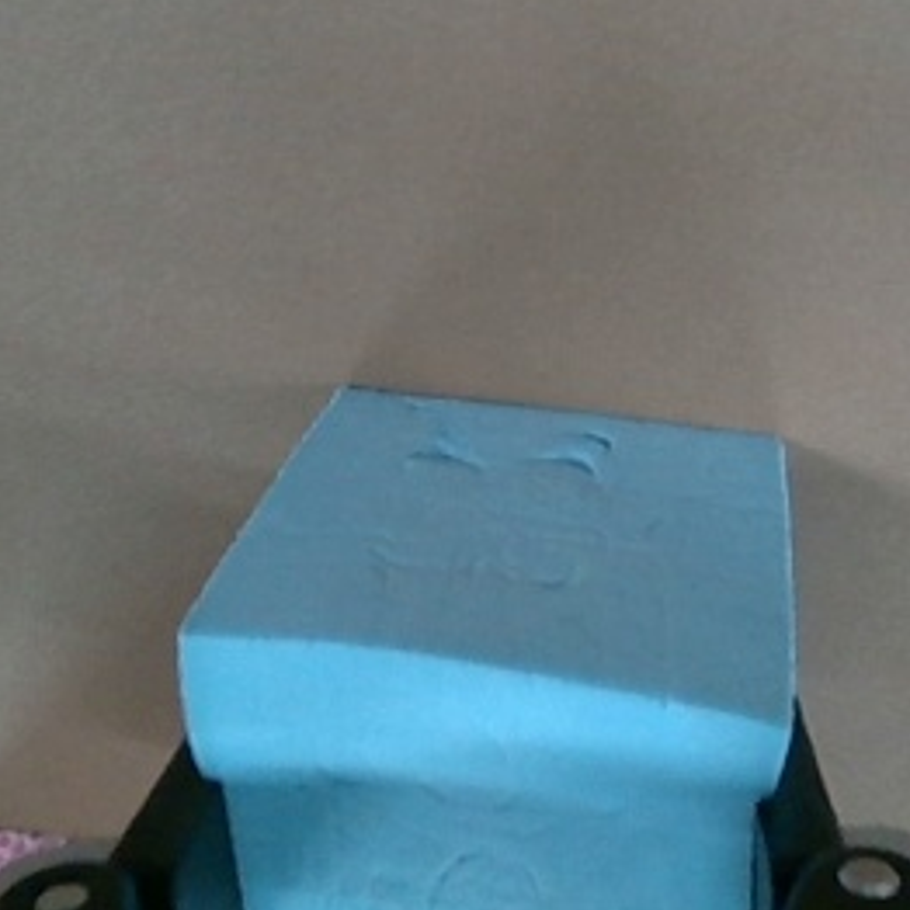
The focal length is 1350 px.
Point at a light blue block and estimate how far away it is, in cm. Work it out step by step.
Position in the image: (491, 640)
Edge pixels: (192, 741), (786, 741)
Size in pixels = 786 − 192 = 594 px
Actual size ≈ 5.7 cm
Depth = focal length × actual size / size in pixels = 1350 × 5.7 / 594 = 13.0 cm
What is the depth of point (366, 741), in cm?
12.9
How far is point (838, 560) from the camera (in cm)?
18.2
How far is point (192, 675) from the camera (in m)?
0.128
